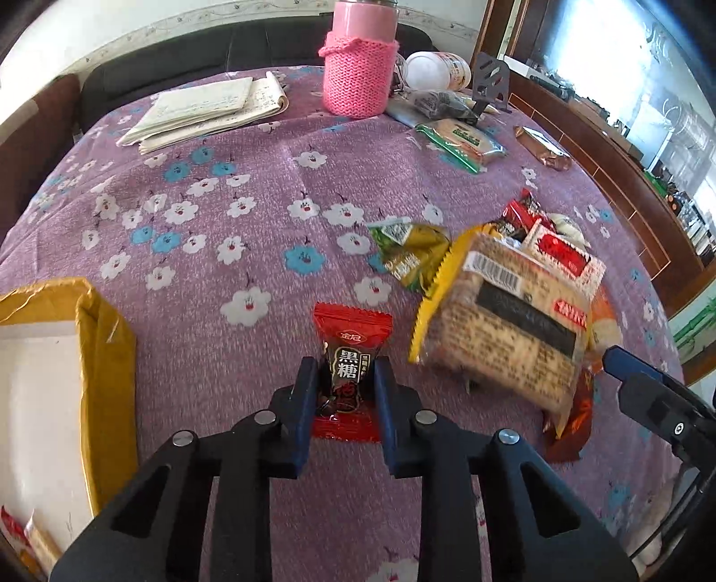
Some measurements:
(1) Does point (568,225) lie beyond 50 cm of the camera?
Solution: No
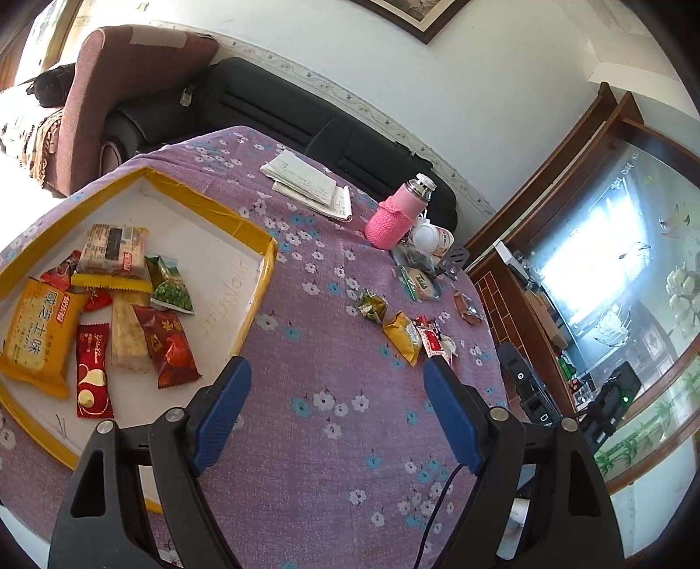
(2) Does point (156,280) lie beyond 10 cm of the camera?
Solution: Yes
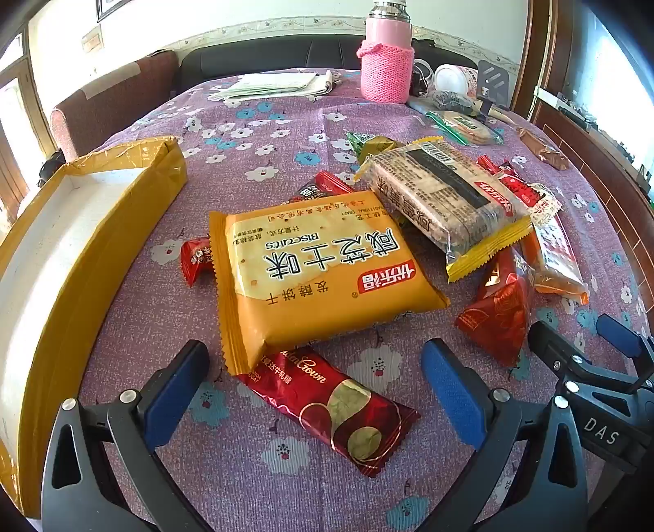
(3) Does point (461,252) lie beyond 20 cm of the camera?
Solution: No
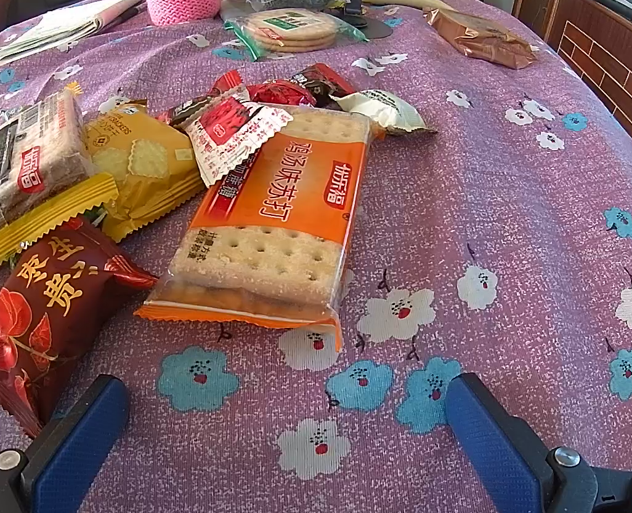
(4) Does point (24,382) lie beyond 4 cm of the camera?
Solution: Yes
